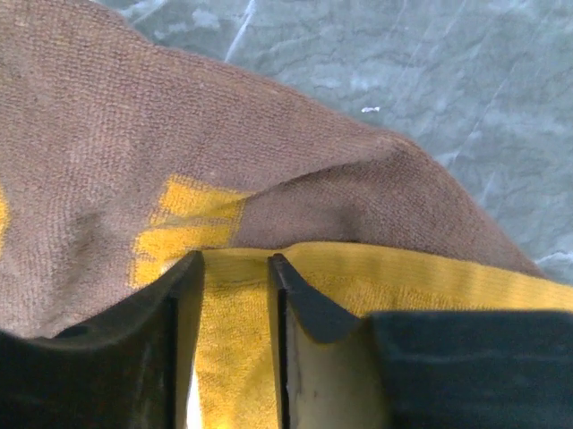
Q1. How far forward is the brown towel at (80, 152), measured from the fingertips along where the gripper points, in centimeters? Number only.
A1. 0.7

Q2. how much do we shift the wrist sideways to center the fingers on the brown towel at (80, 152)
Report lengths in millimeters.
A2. left: 45

